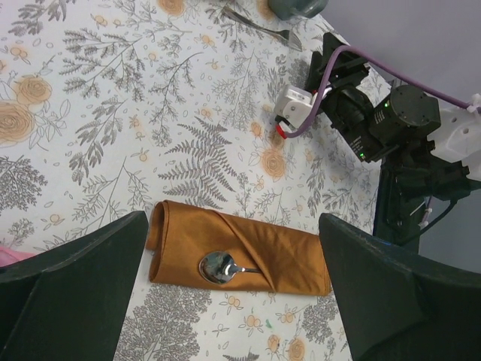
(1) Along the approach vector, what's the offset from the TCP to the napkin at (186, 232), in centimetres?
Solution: 7.5
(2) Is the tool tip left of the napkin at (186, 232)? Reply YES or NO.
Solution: NO.
